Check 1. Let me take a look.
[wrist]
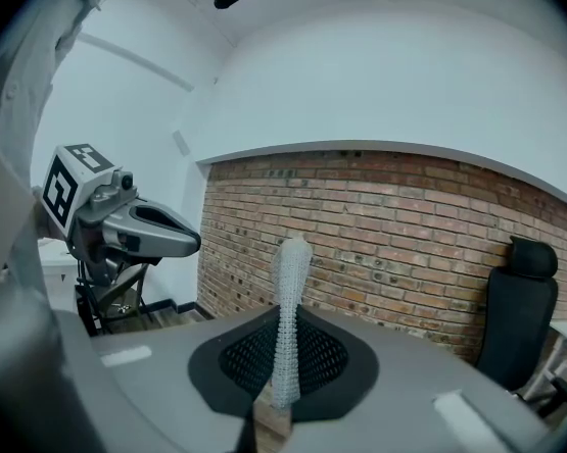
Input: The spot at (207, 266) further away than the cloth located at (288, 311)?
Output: yes
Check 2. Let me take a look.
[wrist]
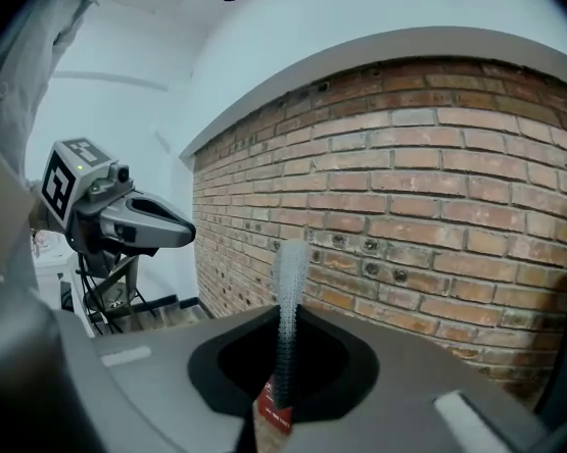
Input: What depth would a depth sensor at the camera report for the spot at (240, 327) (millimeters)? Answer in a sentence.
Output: The distance from the camera to the spot at (240, 327) is 70 mm.
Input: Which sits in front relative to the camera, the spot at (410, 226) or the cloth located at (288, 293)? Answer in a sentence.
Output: Of the two, the spot at (410, 226) and the cloth located at (288, 293), the one nearest the camera is the cloth located at (288, 293).
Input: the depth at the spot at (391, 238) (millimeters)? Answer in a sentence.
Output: The distance from the camera to the spot at (391, 238) is 338 mm.
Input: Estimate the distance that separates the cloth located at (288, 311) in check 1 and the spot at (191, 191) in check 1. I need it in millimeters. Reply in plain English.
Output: Straight-line distance, the cloth located at (288, 311) in check 1 to the spot at (191, 191) in check 1: 1469 mm.
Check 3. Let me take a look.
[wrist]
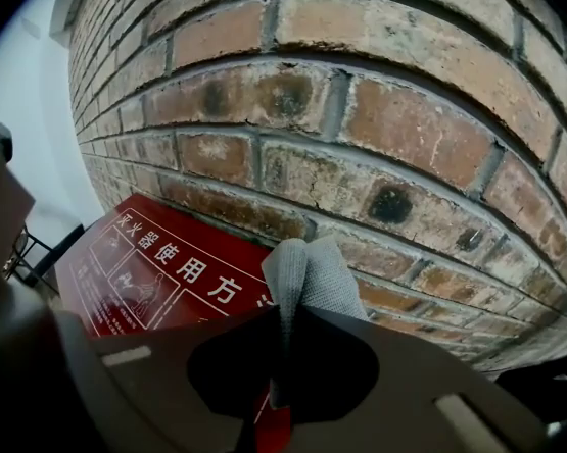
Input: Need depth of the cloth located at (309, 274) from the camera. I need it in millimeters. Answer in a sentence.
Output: The cloth located at (309, 274) lies at roughly 108 mm from the camera.
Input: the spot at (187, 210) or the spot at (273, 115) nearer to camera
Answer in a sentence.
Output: Depth-wise, of the spot at (187, 210) and the spot at (273, 115), the nearer is the spot at (273, 115).
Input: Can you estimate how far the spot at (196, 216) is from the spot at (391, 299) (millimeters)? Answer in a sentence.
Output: The actual distance between the spot at (391, 299) and the spot at (196, 216) is close to 294 mm.
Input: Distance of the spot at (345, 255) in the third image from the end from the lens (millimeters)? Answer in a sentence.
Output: The camera sees the spot at (345, 255) in the third image from the end at a depth of 714 mm.
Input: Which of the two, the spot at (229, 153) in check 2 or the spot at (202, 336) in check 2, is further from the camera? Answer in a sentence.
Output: Of the spot at (229, 153) in check 2 and the spot at (202, 336) in check 2, the more remote from the camera is the spot at (229, 153) in check 2.
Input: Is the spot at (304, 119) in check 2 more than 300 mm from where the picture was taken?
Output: yes
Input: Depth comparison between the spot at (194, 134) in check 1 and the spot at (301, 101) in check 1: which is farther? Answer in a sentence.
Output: From the camera's viewpoint, the farther of the spot at (194, 134) in check 1 and the spot at (301, 101) in check 1 is the spot at (194, 134) in check 1.
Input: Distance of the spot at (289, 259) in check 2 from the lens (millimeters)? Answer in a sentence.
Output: The photo places the spot at (289, 259) in check 2 at a depth of 111 mm.
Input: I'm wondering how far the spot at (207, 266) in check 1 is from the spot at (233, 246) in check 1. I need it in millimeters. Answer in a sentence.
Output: distance from the spot at (233, 246) in check 1 to the spot at (207, 266) in check 1 is roughly 400 mm
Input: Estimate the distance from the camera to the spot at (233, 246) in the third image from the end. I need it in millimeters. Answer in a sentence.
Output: As far as I can tell, the spot at (233, 246) in the third image from the end is 1105 mm from the camera.
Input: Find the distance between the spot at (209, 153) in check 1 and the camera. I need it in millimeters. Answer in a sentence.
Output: Seen from the camera, the spot at (209, 153) in check 1 lies at a depth of 1068 mm.
